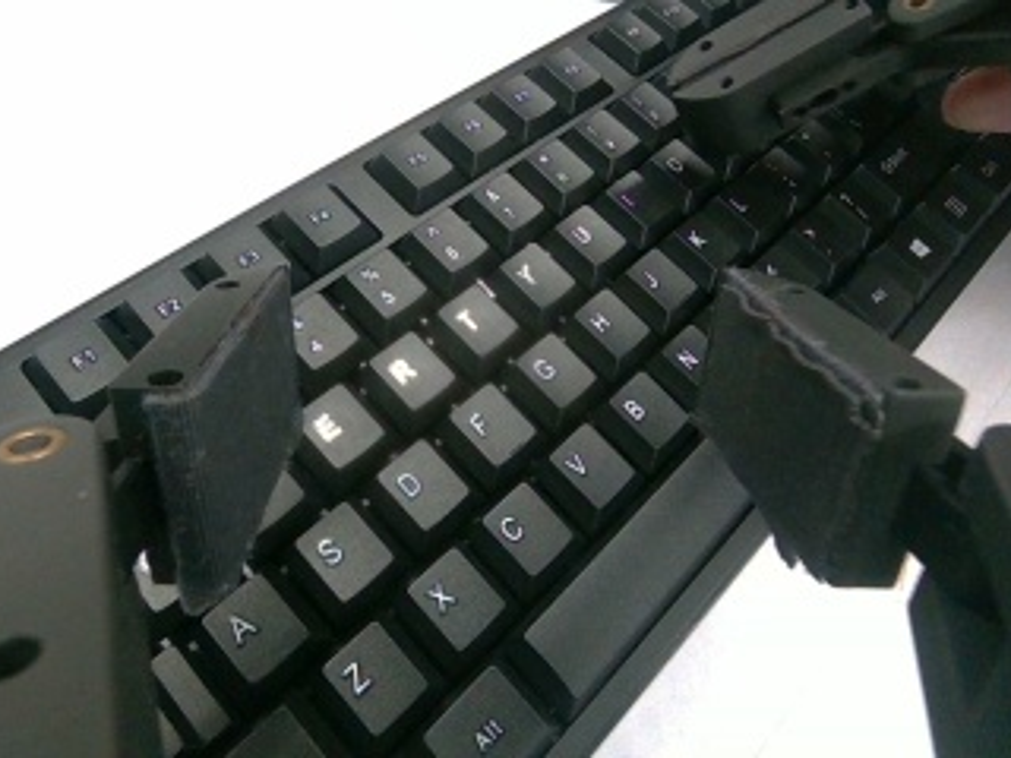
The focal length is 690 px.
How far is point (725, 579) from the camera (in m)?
0.138
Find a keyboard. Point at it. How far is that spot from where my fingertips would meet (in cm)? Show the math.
Where the fingertips would meet: at (485, 349), depth ≈ 10.8 cm
Keyboard: at (462, 532), depth ≈ 13.0 cm
Forward = object depth - fingertip depth = 13.0 - 10.8 = 2.2 cm
Right of the fingertips ≈ -0.3 cm
Down from the fingertips ≈ 3.4 cm
Distance = sqrt(forward^2 + right^2 + down^2) = sqrt(2.2^2 + (-0.3)^2 + 3.4^2) = 4.1 cm
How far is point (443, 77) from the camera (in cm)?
21.1
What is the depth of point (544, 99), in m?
0.179
